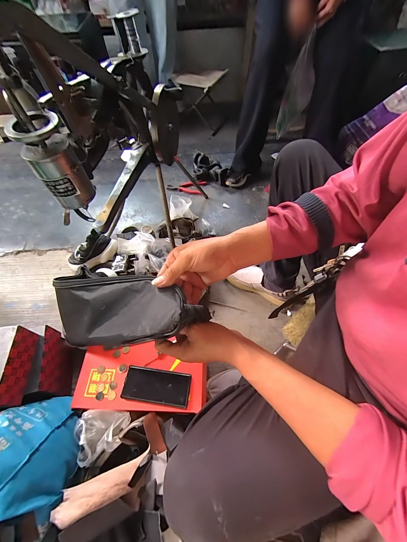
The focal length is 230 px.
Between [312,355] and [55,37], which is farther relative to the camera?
[312,355]

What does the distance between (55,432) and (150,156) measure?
0.65m

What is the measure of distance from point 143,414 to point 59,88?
2.106 ft

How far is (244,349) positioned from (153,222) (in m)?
0.82

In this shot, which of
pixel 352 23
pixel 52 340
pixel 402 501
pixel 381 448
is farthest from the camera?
pixel 352 23

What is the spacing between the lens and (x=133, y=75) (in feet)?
1.48

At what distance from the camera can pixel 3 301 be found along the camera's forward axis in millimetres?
791

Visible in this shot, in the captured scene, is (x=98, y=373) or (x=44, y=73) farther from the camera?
(x=98, y=373)

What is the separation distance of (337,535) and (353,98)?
4.367 feet

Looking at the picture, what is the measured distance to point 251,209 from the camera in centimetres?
100.3

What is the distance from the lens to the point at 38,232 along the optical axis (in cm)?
94.8

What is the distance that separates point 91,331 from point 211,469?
0.896 feet

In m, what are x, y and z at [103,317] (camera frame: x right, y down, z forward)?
(-0.168, 0.079, 0.379)

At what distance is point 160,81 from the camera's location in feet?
3.60

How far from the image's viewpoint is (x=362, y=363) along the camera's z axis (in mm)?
297

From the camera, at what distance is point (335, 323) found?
14.51 inches

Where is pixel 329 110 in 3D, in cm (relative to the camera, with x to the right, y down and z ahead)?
(53.2, -67.7, 95.3)

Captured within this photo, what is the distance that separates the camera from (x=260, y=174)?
1103 mm

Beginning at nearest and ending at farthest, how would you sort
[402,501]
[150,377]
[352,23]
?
[402,501] < [150,377] < [352,23]

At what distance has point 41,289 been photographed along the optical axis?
825mm

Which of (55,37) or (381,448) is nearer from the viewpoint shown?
(381,448)

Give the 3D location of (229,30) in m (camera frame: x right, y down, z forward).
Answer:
(0.119, -1.091, 1.021)

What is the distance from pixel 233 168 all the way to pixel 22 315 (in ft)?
3.41
